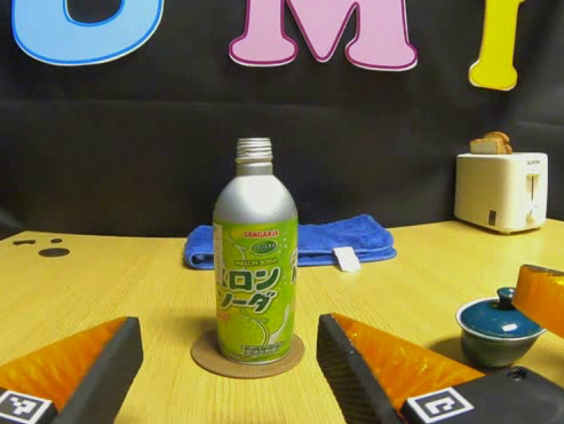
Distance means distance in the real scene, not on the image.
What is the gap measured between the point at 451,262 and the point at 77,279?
0.53 meters

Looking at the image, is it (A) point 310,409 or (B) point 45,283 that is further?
(B) point 45,283

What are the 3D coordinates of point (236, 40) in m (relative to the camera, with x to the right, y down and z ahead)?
(-0.068, -0.312, 0.527)

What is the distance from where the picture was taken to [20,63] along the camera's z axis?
453 mm

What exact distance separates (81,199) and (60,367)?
0.57 meters

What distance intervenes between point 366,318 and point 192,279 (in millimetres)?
237

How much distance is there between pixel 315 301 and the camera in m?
0.41

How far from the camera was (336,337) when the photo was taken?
13.7 cm

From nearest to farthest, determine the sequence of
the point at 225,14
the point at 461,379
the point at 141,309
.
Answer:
the point at 461,379 < the point at 141,309 < the point at 225,14

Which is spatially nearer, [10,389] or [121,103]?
[10,389]

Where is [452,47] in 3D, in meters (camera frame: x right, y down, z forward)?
(0.361, -0.353, 0.614)

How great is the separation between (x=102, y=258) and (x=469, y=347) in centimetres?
51.6

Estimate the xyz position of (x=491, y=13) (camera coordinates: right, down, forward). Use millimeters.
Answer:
(489, -456, 596)

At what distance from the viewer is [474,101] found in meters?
0.68

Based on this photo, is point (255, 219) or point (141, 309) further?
point (141, 309)

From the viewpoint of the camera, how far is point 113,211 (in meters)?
0.61

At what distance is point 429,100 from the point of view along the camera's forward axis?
65.0cm

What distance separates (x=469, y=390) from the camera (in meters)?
0.08

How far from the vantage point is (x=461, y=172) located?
72.4 centimetres

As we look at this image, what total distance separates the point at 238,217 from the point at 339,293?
9.27 inches

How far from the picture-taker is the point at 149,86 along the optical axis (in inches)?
20.85

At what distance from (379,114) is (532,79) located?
18.27 inches

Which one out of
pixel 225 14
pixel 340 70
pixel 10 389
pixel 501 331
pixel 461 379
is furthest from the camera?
pixel 340 70
